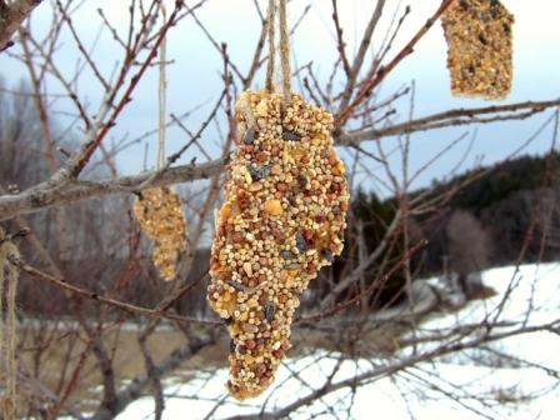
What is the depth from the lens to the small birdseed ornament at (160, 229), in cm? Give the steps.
Opposite edges: (140, 192), (174, 276)
Physical size across the view ~ 6.9 cm
Size in the image = sqrt((174 - 140)**2 + (276 - 192)**2) = 91 px
Focal length ~ 580 px
Depth = focal length * physical size / size in the image = 580 * 6.9 / 91 = 44.0 cm
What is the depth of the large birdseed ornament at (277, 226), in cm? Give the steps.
Opposite edges: (297, 95), (246, 399)
Physical size across the view ~ 10.4 cm
Size in the image = sqrt((297 - 246)**2 + (399 - 95)**2) = 308 px
Depth = focal length * physical size / size in the image = 580 * 10.4 / 308 = 19.6 cm
